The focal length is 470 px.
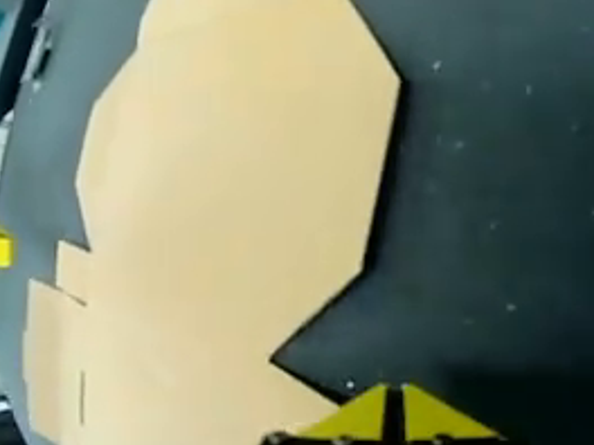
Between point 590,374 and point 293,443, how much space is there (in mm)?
71

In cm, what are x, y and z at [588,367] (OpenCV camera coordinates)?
(6.8, 3.6, 9.3)

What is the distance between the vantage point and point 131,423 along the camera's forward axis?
0.246 m

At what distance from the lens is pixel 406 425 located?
89 millimetres

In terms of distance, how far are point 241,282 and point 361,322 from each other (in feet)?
0.193

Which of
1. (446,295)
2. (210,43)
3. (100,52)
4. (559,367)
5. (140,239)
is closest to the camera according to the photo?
(559,367)

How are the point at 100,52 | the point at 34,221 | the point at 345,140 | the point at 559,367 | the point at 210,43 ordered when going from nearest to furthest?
the point at 559,367 < the point at 345,140 < the point at 210,43 < the point at 100,52 < the point at 34,221

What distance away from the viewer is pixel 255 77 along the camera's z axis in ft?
0.640

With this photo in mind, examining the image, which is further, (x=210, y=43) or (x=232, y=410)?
(x=210, y=43)

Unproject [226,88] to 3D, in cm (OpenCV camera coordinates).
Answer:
(-3.4, -6.1, 20.9)

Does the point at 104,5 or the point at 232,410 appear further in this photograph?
the point at 104,5

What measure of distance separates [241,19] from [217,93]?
3.8 cm

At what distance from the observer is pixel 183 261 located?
0.705ft

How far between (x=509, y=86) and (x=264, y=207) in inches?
3.90

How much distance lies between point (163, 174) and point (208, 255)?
0.206 ft

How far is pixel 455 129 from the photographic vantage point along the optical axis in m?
0.127

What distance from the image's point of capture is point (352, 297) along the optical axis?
14.6 centimetres

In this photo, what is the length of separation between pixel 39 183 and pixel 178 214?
31.7cm

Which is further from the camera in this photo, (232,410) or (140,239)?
(140,239)

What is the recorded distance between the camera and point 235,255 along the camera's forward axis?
188 mm

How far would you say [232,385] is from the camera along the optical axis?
18.1cm

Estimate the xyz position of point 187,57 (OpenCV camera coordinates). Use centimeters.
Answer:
(-6.2, -8.8, 24.2)

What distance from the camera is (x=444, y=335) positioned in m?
0.122
